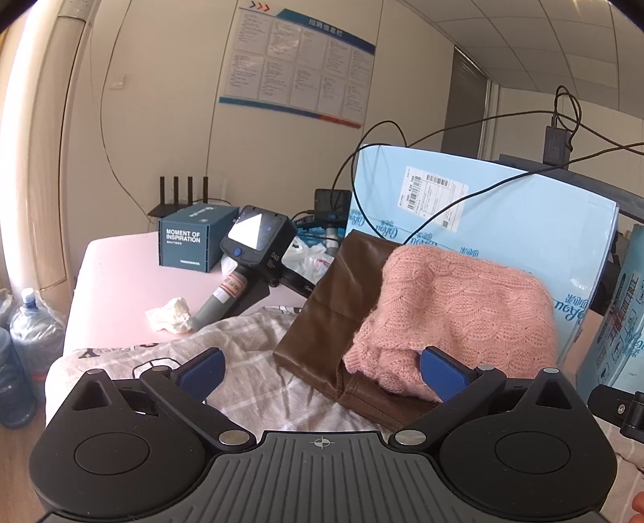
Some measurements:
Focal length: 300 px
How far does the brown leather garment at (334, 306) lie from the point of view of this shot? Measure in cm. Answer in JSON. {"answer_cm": 33}
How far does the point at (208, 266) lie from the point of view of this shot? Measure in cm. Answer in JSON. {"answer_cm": 53}
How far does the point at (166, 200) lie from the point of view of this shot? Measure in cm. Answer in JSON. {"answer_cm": 152}
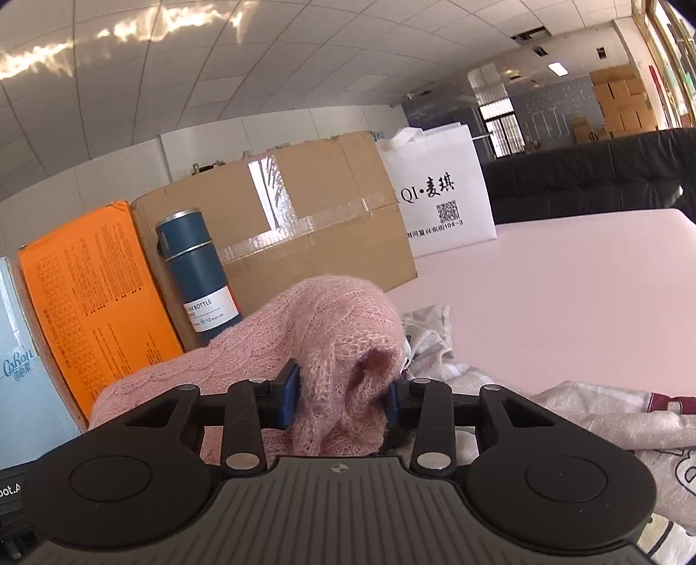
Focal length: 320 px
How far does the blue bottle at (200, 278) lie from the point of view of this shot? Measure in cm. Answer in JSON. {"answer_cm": 37}
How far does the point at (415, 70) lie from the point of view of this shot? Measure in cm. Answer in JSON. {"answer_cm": 398}
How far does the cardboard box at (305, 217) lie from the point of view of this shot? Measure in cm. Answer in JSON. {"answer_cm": 50}
